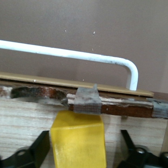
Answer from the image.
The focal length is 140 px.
I need to center on the white handle at (65,52). Shift left or right?
Answer:
left
Give me the fingertip distance to the yellow block at (78,141). [centimetres] Number only.
Answer:
4.7
How much distance separates the camera from the white handle at (65,52), in centimetres? Number only.
Answer:
12.5
